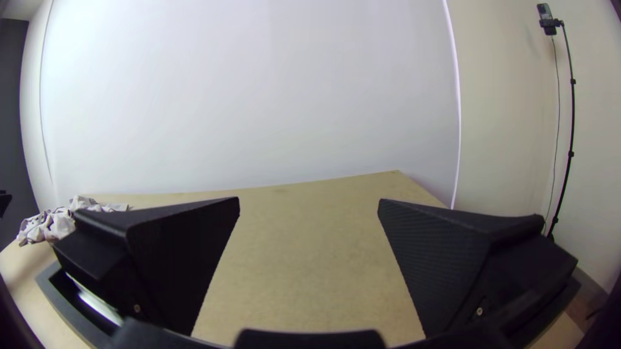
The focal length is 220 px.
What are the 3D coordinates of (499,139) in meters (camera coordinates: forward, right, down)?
(0.574, 0.676, -0.030)

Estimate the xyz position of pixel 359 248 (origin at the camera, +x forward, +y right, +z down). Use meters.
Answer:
(0.283, 0.071, 0.142)

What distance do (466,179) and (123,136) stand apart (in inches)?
45.40

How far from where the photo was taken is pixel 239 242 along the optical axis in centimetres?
32.3

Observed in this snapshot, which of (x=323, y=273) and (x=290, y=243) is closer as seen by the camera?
(x=323, y=273)

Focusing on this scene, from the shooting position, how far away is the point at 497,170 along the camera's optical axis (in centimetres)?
60.1

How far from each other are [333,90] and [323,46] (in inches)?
4.62

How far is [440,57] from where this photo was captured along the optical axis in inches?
21.16

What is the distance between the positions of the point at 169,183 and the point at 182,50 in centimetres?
39.3

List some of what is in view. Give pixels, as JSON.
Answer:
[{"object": "shirt", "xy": [55, 225]}]

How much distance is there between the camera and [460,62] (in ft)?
1.755

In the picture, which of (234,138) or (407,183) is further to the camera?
(234,138)

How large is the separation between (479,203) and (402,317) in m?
0.725

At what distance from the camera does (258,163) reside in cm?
58.0

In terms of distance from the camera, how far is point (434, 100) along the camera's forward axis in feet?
1.862

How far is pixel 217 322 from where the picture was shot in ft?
0.542

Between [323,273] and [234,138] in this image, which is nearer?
[323,273]

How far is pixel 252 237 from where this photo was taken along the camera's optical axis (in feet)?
1.098
